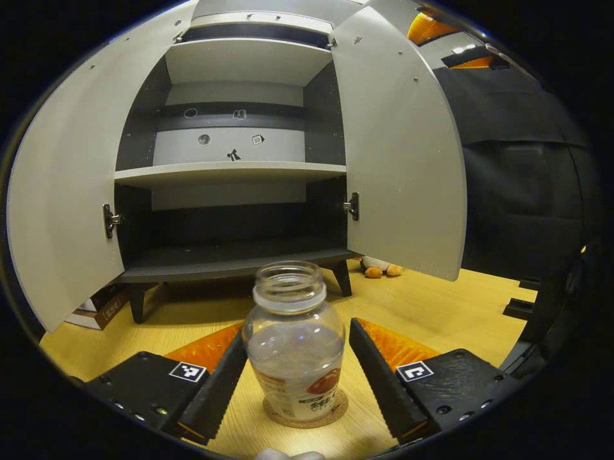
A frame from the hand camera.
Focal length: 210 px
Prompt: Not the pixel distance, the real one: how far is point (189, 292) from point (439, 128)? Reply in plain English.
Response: Point (189, 292) and point (439, 128) are 66 cm apart.

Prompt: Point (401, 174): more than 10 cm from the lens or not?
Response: yes

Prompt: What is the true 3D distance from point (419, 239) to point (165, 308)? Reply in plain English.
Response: Point (419, 239) and point (165, 308) are 55 cm apart.

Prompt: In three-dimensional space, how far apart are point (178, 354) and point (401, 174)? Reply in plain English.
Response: distance from point (178, 354) to point (401, 174) is roughly 34 cm

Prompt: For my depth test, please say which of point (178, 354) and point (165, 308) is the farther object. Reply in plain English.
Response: Of the two, point (178, 354) and point (165, 308), the farther is point (165, 308).

